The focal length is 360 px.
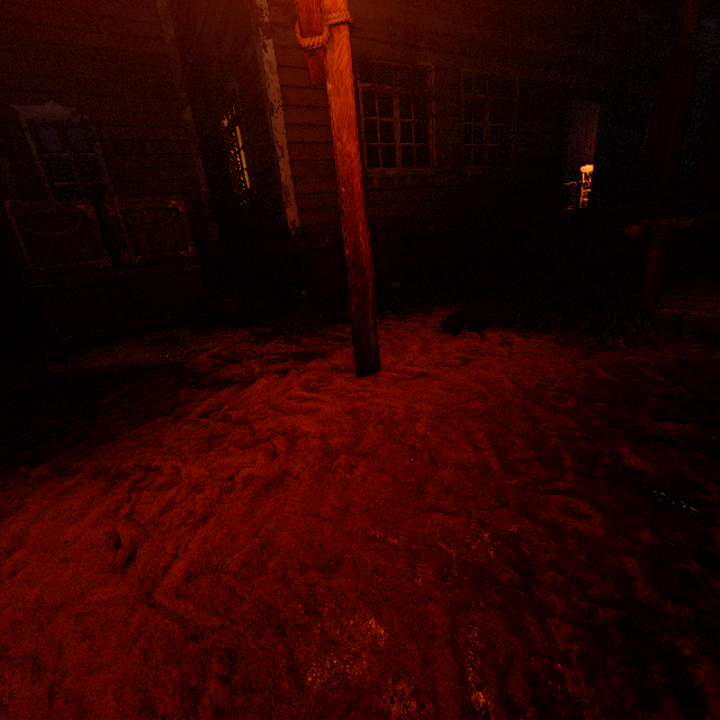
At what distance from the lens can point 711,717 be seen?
2.69 feet

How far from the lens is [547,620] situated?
3.44ft

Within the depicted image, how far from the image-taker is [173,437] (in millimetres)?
2260

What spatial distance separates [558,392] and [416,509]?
140 centimetres

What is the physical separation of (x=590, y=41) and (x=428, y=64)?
4343 mm

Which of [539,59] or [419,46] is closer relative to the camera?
[419,46]

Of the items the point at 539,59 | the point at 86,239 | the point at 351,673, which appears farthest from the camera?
the point at 539,59

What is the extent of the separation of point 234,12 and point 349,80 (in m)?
4.33

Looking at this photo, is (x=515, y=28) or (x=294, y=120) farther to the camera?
(x=515, y=28)

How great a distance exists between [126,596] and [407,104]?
15.1 meters

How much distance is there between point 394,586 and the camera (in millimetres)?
1202

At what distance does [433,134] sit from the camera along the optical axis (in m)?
5.91

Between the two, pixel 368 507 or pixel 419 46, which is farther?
pixel 419 46

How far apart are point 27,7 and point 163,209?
12.3ft

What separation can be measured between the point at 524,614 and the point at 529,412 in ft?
4.06

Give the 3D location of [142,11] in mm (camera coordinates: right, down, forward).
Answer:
(-3595, -5750, 5945)

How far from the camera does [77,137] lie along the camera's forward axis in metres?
12.4

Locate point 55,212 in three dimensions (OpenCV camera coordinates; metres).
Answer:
(-3.78, -1.84, 4.47)

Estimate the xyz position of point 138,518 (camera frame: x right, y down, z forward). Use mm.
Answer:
(-980, 701, 1596)

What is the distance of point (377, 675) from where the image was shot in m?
0.97

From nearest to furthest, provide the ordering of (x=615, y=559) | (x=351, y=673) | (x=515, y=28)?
(x=351, y=673)
(x=615, y=559)
(x=515, y=28)

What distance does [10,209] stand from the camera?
423 centimetres

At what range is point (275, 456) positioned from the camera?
198cm
